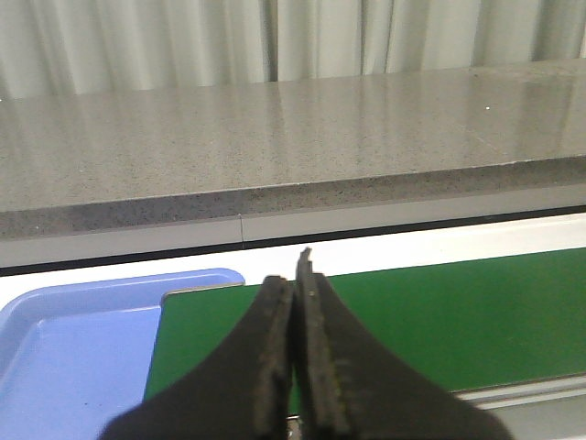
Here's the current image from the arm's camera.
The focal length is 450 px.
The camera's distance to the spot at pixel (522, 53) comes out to 1223 mm.
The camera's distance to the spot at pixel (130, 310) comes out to 516 mm.
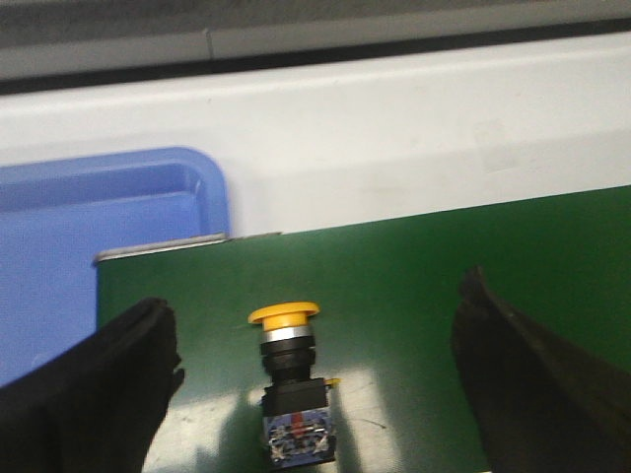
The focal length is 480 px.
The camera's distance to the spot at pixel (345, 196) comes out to 378 mm.
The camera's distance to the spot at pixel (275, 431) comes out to 226 mm.
